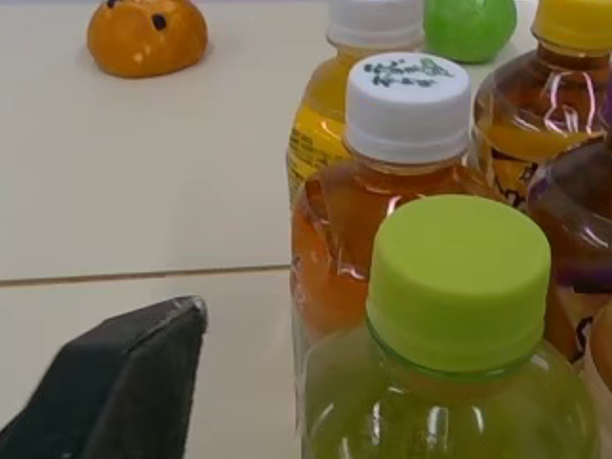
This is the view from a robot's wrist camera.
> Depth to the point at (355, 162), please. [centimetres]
About 19.2 cm.
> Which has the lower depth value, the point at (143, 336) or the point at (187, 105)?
The point at (143, 336).
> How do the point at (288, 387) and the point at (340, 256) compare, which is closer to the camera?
The point at (340, 256).
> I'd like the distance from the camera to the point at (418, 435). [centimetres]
About 12.6 cm.
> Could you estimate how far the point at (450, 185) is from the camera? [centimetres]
About 18.7 cm.
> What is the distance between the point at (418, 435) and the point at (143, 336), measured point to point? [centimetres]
About 6.1 cm.
